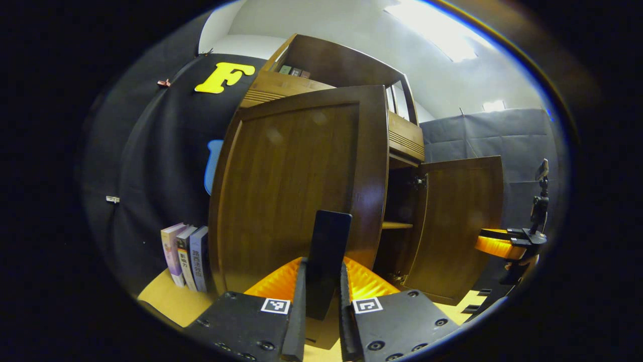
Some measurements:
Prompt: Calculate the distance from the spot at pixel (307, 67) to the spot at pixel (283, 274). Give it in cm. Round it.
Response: about 90 centimetres

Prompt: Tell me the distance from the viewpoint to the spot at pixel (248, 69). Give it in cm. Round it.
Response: about 67 centimetres

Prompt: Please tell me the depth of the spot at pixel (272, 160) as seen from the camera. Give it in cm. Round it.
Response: about 21 centimetres

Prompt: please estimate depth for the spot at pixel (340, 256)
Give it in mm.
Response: about 117 millimetres

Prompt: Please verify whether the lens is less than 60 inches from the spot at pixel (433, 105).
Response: no

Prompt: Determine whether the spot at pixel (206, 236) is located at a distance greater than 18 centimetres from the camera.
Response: yes

